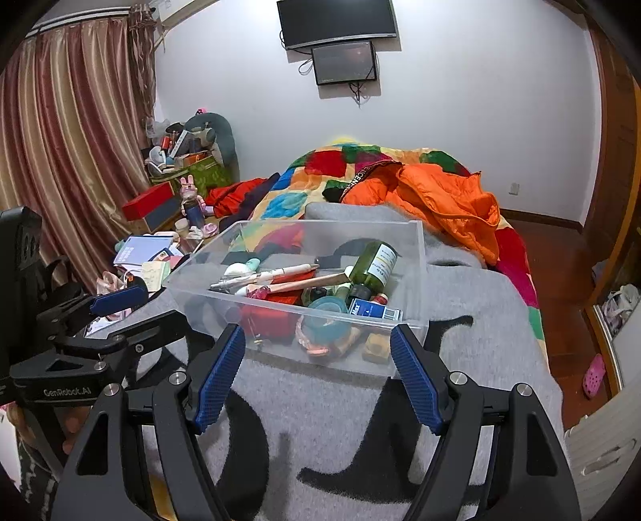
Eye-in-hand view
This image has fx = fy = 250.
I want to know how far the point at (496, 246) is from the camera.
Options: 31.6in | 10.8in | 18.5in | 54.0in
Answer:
18.5in
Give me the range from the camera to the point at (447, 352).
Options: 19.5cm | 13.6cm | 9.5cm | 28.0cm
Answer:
19.5cm
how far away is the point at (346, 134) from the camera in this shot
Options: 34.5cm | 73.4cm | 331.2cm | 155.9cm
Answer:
155.9cm
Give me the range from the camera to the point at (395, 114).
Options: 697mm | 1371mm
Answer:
1371mm
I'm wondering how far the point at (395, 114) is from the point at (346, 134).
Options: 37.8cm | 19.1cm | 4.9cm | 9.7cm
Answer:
37.8cm
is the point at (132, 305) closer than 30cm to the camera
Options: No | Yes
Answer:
Yes
